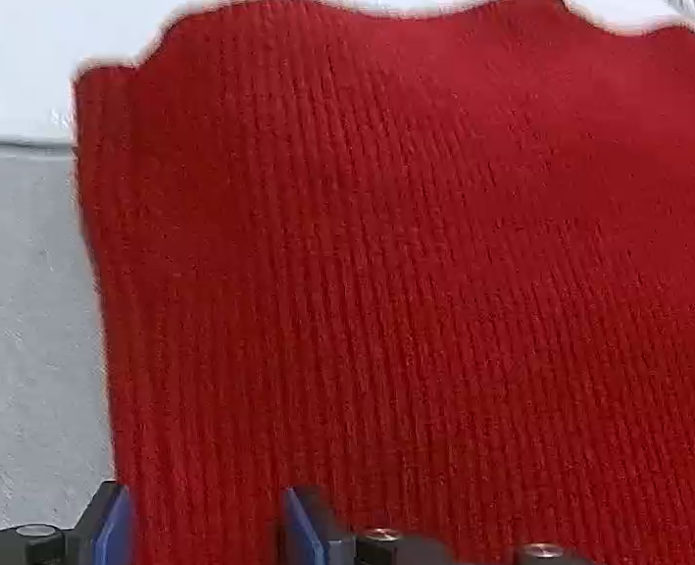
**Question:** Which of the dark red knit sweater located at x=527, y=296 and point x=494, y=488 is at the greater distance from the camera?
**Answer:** the dark red knit sweater located at x=527, y=296

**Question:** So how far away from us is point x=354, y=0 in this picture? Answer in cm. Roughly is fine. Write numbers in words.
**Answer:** thirty-five centimetres

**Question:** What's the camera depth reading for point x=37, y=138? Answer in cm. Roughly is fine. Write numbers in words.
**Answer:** twenty-five centimetres

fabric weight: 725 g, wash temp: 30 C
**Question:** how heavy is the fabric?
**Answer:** 725 g

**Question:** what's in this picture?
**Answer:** A ribbed red piece of fabric lies over a grey and white surface, with dark gripper fingers with blue inner faces at the bottom edge.

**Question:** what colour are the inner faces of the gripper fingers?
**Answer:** They're blue.

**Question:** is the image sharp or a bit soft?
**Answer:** It's a bit soft and grainy.

